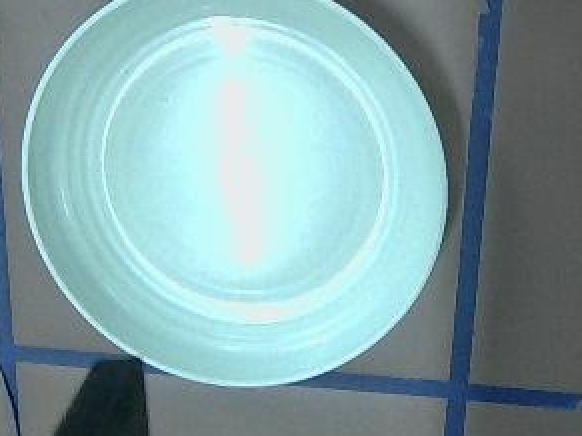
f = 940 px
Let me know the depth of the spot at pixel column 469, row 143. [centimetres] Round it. 43
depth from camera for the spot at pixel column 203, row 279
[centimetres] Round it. 47
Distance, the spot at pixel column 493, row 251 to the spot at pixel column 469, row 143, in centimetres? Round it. 6
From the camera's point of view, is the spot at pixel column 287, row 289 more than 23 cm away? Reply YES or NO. YES.
